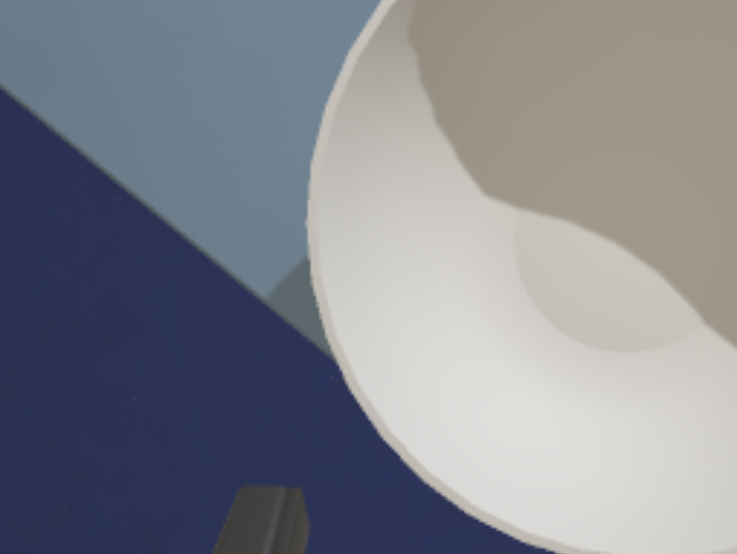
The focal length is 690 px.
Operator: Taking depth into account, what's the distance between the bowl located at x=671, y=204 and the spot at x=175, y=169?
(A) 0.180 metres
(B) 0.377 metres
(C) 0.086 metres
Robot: (A) 0.180 metres
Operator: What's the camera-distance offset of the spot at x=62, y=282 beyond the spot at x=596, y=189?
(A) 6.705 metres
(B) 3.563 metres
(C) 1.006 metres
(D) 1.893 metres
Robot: (C) 1.006 metres
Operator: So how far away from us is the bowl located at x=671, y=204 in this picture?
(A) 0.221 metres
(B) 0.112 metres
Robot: (A) 0.221 metres
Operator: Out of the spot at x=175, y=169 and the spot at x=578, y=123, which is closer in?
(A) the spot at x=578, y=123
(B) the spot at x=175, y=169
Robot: (A) the spot at x=578, y=123
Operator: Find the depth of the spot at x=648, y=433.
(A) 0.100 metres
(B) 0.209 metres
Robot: (B) 0.209 metres
